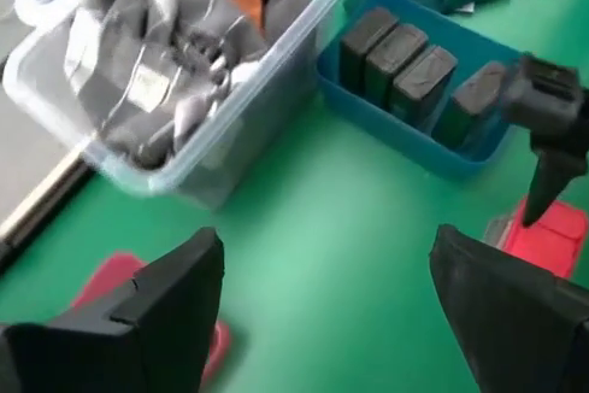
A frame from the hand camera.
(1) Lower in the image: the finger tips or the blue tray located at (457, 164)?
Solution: the finger tips
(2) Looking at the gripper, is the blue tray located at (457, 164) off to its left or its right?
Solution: right
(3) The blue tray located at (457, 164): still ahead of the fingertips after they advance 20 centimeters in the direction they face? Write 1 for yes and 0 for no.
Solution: 1
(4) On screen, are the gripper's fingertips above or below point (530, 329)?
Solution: above
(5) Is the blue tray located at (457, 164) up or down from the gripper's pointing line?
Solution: down
